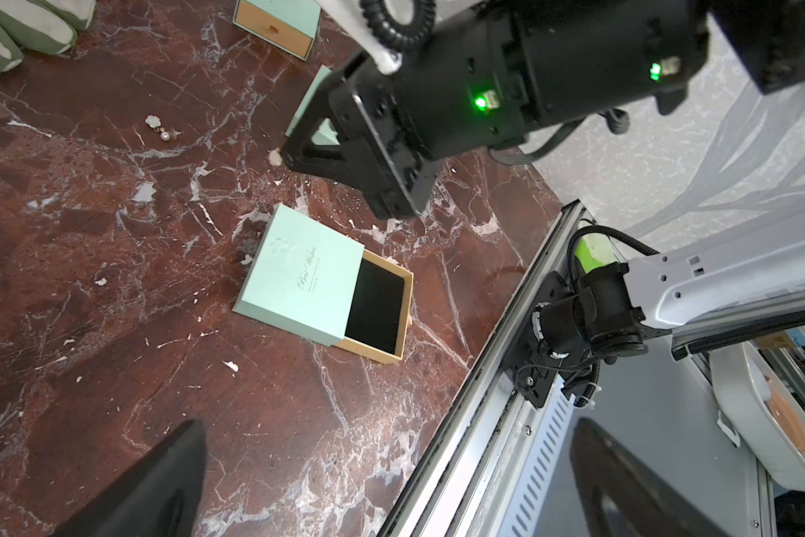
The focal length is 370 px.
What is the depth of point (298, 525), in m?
0.280
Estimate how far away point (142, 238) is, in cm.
30.1
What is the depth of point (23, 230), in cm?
26.3
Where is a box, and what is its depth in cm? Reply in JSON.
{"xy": [320, 288], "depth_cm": 32.7}
